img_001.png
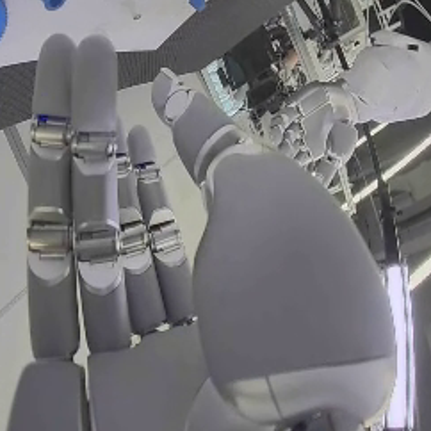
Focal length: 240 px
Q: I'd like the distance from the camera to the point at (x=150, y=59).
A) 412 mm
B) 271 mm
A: A
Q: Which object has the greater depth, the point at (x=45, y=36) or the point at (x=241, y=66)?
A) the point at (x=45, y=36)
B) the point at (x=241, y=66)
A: B
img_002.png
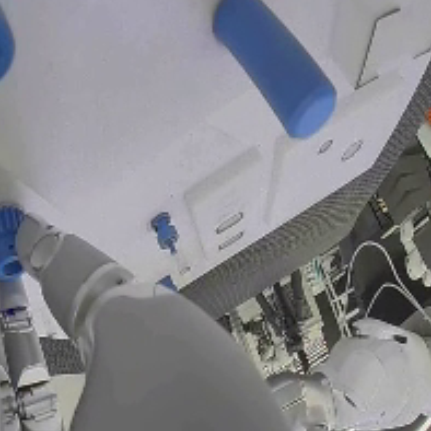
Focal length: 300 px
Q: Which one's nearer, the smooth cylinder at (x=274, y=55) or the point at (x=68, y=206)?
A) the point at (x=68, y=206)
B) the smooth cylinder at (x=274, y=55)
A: B
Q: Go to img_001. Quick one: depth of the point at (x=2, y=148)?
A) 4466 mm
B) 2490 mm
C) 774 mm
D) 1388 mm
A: C
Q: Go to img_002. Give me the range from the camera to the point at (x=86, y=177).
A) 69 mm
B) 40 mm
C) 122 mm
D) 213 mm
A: C
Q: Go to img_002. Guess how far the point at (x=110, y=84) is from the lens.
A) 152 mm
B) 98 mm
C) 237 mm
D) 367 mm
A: B
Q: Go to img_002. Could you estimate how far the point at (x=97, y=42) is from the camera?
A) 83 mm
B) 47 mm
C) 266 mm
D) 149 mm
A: A
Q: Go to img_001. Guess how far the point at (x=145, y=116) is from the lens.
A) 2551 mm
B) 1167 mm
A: B
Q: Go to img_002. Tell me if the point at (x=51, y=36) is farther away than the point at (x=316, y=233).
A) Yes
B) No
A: B
